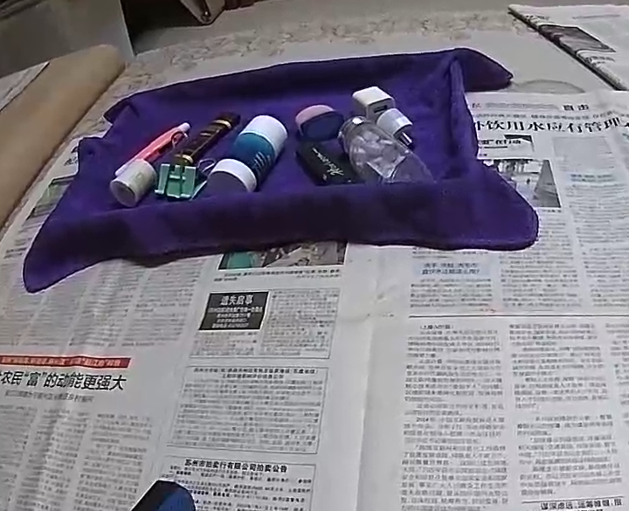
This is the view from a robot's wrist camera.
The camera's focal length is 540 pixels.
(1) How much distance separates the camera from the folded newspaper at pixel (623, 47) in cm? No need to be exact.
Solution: 53 cm
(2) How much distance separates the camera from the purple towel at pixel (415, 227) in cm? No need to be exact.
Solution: 34 cm
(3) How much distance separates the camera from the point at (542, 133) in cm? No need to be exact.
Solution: 42 cm
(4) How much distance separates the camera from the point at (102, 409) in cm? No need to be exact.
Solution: 31 cm
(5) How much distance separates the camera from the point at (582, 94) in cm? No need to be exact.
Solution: 45 cm
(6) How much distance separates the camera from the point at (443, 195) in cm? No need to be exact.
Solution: 33 cm
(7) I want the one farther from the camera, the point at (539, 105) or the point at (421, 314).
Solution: the point at (539, 105)
